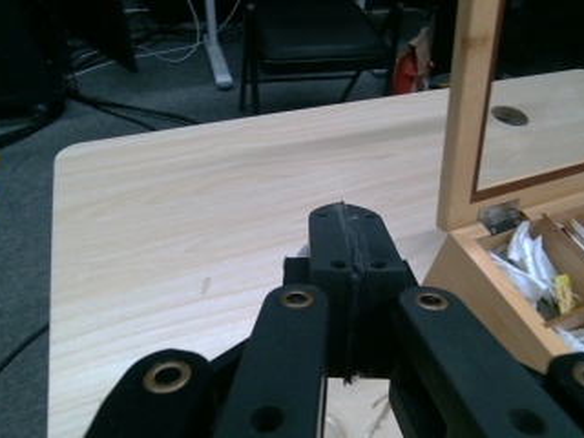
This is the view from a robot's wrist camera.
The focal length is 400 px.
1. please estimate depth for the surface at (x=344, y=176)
~42.2 cm
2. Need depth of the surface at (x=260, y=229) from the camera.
~36.4 cm
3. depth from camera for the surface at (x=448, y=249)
~27.7 cm
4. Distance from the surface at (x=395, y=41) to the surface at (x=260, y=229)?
~106.5 cm
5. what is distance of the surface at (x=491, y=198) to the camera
~27.6 cm
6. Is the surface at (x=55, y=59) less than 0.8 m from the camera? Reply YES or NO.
NO
